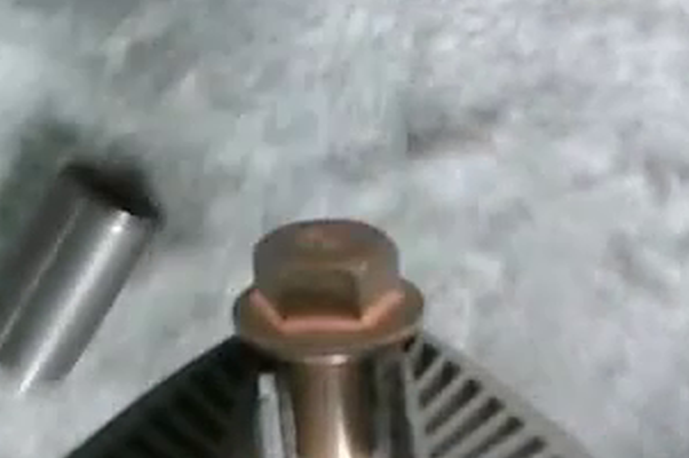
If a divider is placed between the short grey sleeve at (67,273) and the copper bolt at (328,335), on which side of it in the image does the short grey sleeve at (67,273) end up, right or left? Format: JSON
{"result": "left"}
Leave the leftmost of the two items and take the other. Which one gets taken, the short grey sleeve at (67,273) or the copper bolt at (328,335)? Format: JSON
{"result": "the copper bolt"}
